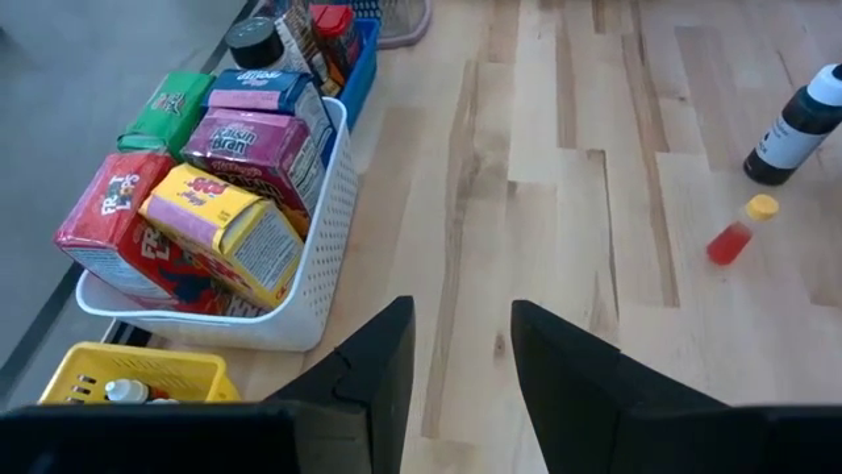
1. Is the claim 'the white bin seen at (287, 329) is not on the right side of the photo' correct?
yes
2. Turn this picture through a half turn: is the yellow bin seen at (182, 373) then on the right or left of it?
right
3. If each half of the frame held a separate inventory, which half's inventory, left or right, would contain the white bin seen at (287, 329)?
left
